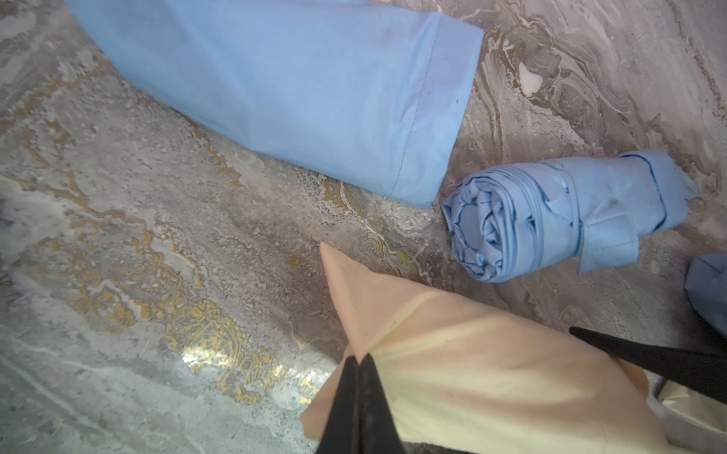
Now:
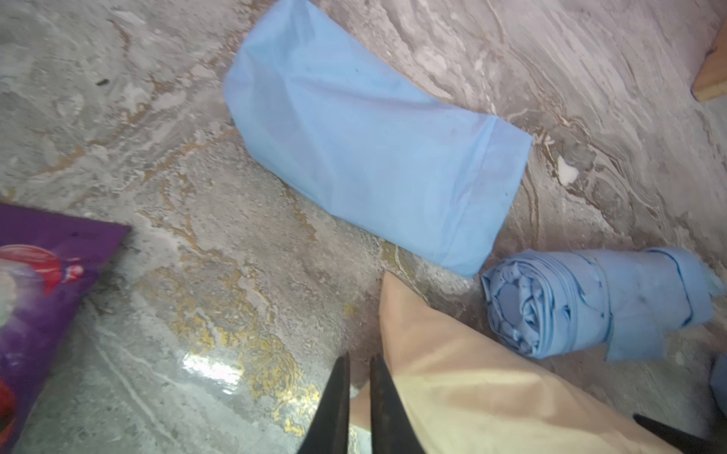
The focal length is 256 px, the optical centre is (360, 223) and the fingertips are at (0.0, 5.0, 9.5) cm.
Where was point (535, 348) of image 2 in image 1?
[499, 268]
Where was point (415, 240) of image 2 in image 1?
[358, 170]
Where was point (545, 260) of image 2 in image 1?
[505, 171]
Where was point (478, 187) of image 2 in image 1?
[424, 98]
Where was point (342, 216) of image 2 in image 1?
[269, 153]
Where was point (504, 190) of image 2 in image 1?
[454, 97]
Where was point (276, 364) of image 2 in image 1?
[214, 331]
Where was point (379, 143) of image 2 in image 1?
[298, 56]
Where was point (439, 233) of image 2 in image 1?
[384, 158]
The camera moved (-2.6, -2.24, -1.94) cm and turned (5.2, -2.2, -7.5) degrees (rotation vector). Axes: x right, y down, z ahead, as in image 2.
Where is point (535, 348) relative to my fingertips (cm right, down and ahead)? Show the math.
Same point in image 1: (499, 268)
Lens distortion: small, but non-square pixels can throw off triangulation
Estimated depth: about 13.6 cm
Right of the camera: about 9.3 cm
Down from the camera: about 6.3 cm
Offset = (right, down, depth) - fingertips = (9.3, 6.3, 13.6) - (0.0, 5.0, 9.5) = (9.3, 1.3, 4.1) cm
Between the fingers? no
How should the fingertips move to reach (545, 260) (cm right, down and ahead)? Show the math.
Same point in image 1: (505, 171)
Lens distortion: small, but non-square pixels can throw off triangulation
Estimated depth: about 14.1 cm
Right of the camera = (x - centre x) * depth / focal length = (545 - 360) * 14.1 / 256 = 10.2 cm
Down from the camera = (y - centre y) * depth / focal length = (260 - 223) * 14.1 / 256 = 2.0 cm
Offset = (right, down, depth) - fingertips = (10.2, 2.0, 14.1) - (0.0, 5.0, 9.5) = (10.2, -3.0, 4.6) cm
Between the fingers? no
